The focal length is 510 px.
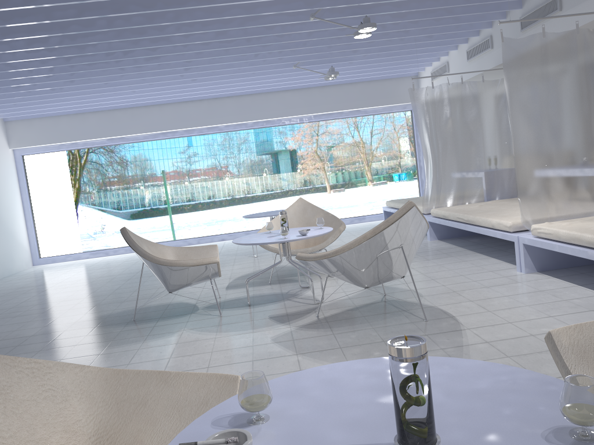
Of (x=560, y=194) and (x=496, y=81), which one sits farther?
(x=496, y=81)

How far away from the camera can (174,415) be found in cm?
141

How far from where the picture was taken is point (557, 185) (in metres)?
4.09

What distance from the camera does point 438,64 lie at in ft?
26.1

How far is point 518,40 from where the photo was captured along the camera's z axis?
4.01 metres

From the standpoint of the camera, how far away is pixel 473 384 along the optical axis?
1.05m

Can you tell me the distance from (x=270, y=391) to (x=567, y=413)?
1.69 ft

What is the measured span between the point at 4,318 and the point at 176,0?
3.30 metres

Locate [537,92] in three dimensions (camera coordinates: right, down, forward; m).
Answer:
(1.89, -1.02, 4.04)

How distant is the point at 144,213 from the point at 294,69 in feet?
15.9

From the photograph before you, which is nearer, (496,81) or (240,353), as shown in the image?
(240,353)

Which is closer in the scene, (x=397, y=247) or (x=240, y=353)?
(x=240, y=353)

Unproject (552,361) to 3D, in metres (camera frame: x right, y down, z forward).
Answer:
(1.18, 0.65, 2.38)

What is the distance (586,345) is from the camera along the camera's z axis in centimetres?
145

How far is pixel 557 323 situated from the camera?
288 cm

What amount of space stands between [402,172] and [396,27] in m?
5.41

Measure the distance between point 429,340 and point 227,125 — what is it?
677 cm

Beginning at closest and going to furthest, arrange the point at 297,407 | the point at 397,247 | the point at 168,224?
the point at 297,407 → the point at 397,247 → the point at 168,224

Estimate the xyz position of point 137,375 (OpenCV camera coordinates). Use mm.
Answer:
(-467, 446, 1502)

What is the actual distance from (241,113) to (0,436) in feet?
25.9

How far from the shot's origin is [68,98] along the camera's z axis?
7499 mm

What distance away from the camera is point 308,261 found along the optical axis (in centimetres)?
340

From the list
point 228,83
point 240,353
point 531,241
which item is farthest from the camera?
point 228,83
